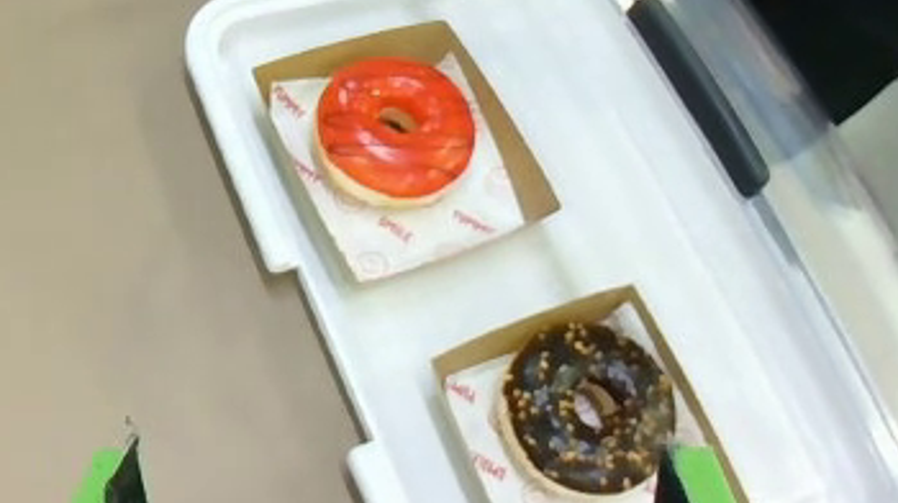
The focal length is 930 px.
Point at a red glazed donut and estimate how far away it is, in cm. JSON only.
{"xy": [393, 119], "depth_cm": 51.0}
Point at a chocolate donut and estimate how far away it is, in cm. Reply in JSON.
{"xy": [588, 409], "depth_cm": 45.0}
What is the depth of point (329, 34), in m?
0.553
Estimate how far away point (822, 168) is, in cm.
37.2
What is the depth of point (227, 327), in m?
0.469
